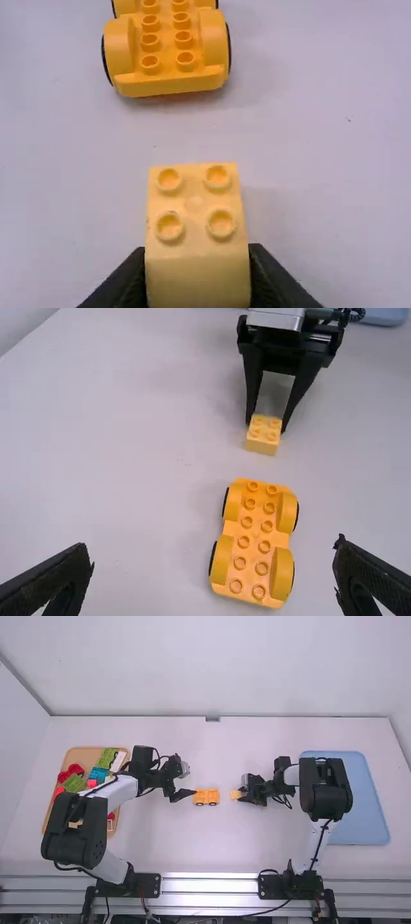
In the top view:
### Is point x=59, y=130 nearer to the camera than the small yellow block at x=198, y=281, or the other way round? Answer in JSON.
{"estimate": "small yellow block at x=198, y=281"}

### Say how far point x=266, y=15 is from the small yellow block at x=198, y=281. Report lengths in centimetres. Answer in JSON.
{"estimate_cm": 16.7}

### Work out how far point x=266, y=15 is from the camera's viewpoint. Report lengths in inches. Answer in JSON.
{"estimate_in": 7.1}

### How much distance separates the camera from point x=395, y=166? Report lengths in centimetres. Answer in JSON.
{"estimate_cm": 12.0}

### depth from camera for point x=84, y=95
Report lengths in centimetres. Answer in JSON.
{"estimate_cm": 14.7}

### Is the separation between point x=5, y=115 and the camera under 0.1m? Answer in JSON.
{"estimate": false}

